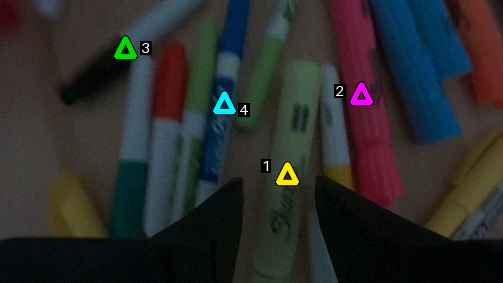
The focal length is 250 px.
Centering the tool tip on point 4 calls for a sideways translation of 2.4cm to the left.
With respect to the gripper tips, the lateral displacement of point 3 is 7.1cm to the left.
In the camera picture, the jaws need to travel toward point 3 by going up.
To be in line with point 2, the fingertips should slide 4.1cm to the right.
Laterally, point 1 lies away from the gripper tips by 0.5cm to the right.
